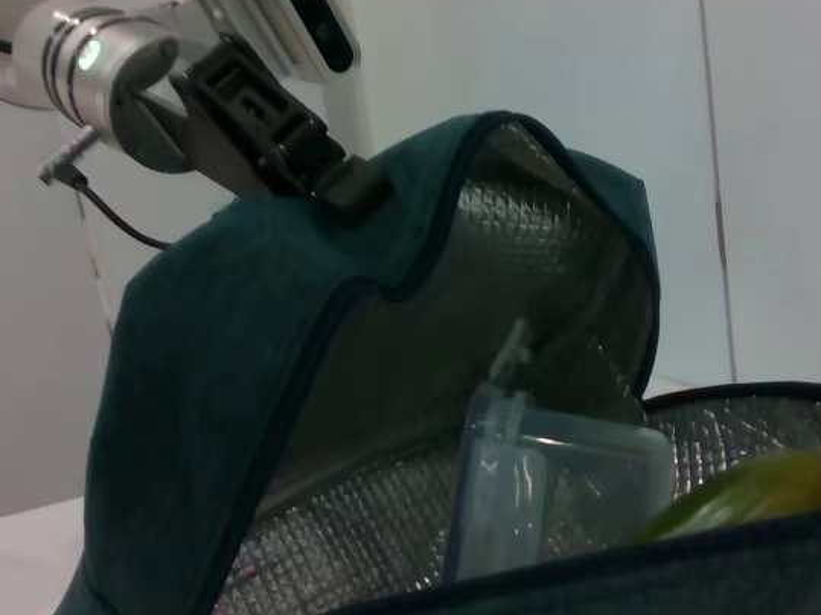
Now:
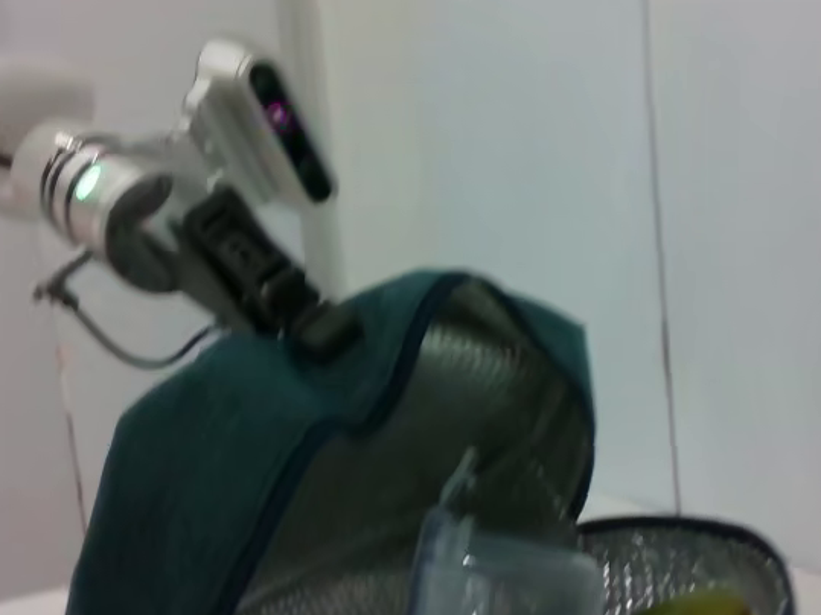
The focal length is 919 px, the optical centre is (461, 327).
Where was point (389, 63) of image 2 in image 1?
out of view
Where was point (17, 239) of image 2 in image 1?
[42, 146]
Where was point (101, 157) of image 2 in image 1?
[101, 29]
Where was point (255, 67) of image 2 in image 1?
out of view
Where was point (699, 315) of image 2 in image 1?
[759, 193]
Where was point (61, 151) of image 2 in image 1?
[60, 26]
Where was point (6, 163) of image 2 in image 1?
[6, 49]
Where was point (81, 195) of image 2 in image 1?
[83, 68]
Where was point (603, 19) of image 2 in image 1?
out of view
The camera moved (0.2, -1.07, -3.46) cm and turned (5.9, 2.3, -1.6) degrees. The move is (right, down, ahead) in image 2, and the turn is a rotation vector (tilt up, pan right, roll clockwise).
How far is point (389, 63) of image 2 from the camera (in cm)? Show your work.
In image 1: out of view, so can't triangulate
Estimated depth ≈ 97.7 cm
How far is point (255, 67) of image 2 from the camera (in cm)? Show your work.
In image 1: out of view, so can't triangulate
Estimated depth ≈ 43.9 cm
